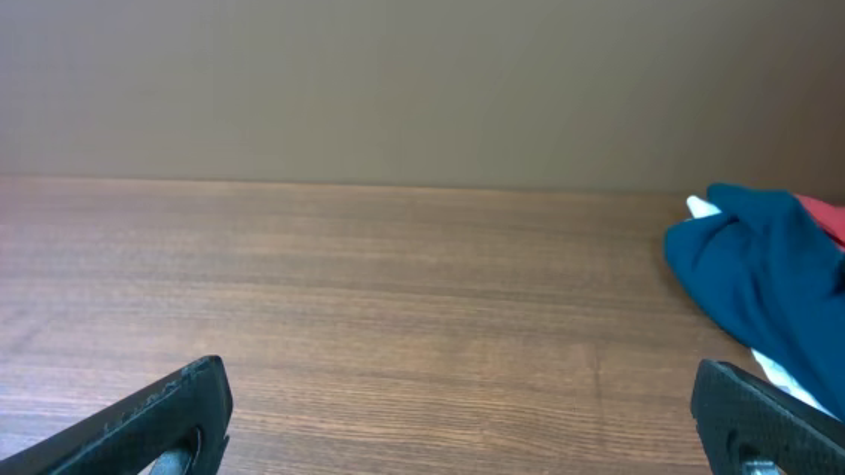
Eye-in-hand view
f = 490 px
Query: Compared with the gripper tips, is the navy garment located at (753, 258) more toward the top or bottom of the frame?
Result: top
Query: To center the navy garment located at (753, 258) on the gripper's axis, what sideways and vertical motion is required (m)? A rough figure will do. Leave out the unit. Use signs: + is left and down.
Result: -0.23, 0.14
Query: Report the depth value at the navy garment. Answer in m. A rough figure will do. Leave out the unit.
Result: 0.40
